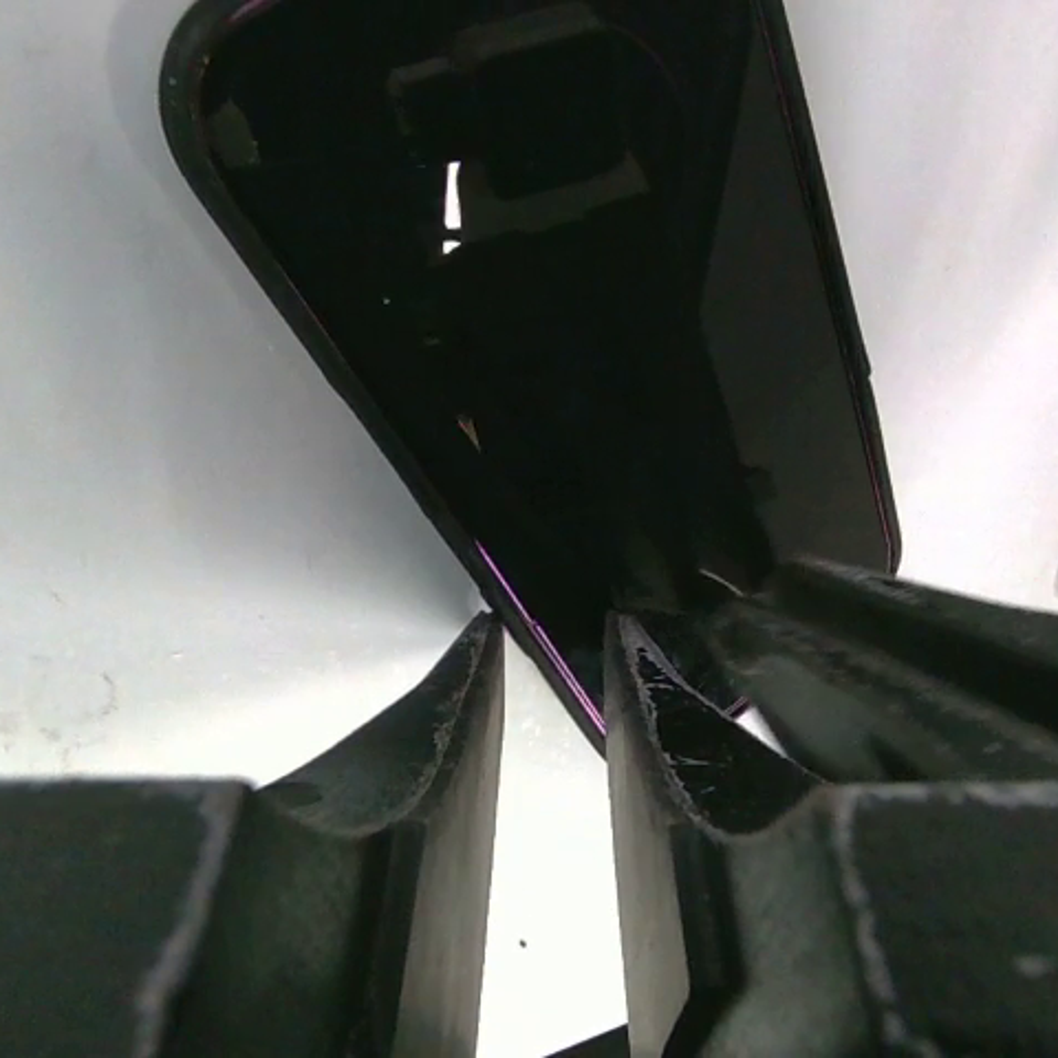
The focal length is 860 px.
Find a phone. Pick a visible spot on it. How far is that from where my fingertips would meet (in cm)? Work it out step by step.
Where the fingertips would meet: pixel (554, 638), depth ~ 14.9 cm
Phone: pixel (541, 230), depth ~ 11.9 cm
Ahead = object depth - fingertip depth = 11.9 - 14.9 = -3.0 cm
Right of the fingertips ~ -0.1 cm
Down from the fingertips ~ -6.0 cm
Total distance = sqrt(ahead**2 + right**2 + down**2) = sqrt((-3.0)**2 + (-0.1)**2 + (-6.0)**2) = 6.7 cm
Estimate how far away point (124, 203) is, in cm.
10.0
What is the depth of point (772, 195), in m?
0.13
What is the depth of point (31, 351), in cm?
10.4
